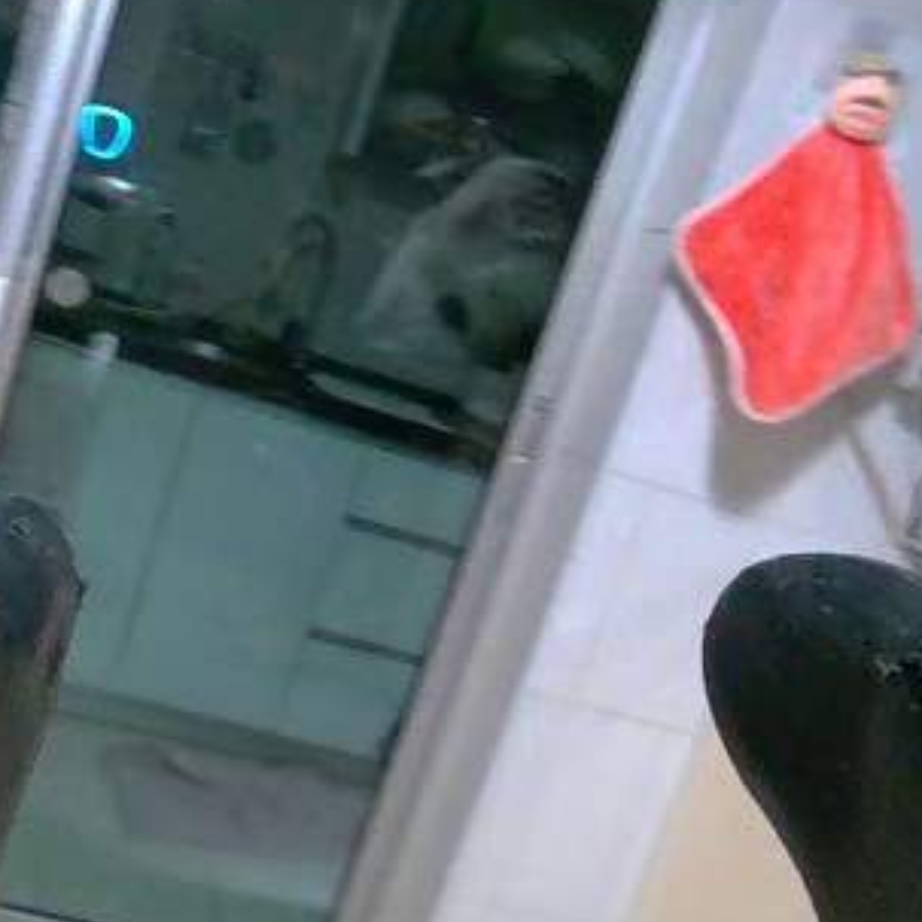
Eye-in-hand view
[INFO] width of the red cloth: 0.180 m
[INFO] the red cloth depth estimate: 1.117 m
